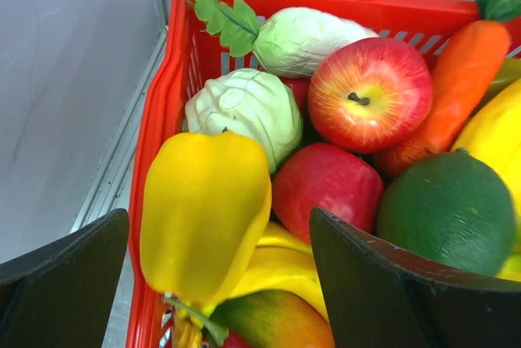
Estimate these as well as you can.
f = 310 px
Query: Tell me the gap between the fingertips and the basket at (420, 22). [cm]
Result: 24.6 centimeters.
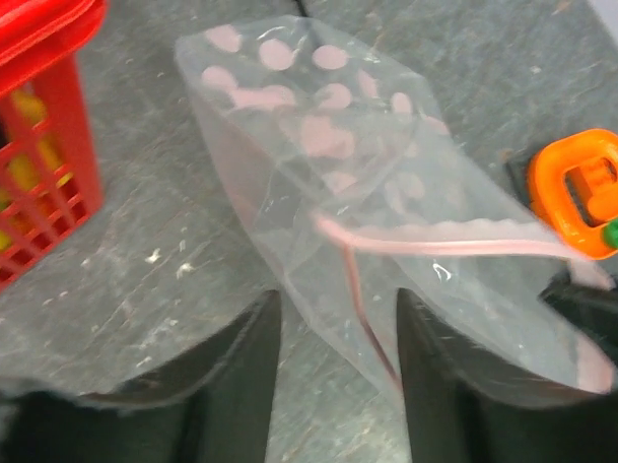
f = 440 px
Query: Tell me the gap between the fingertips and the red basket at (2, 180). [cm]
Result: 15.2 centimeters.
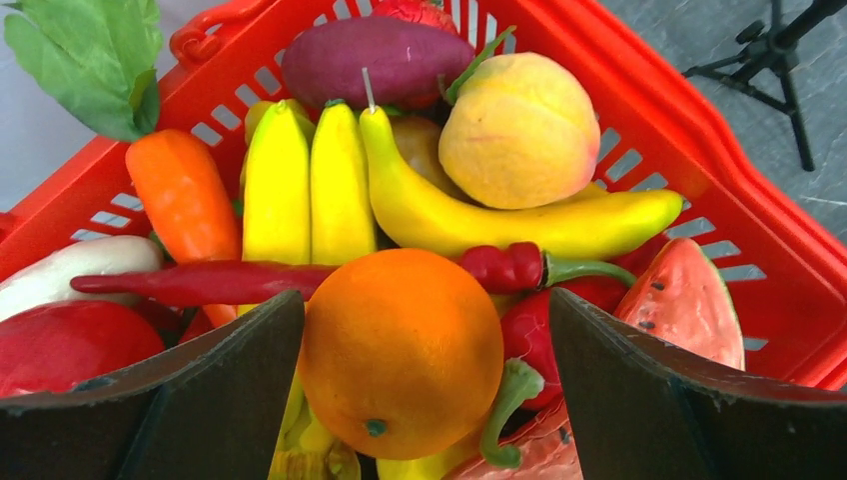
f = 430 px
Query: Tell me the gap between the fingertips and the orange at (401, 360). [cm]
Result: 2.7 centimeters.
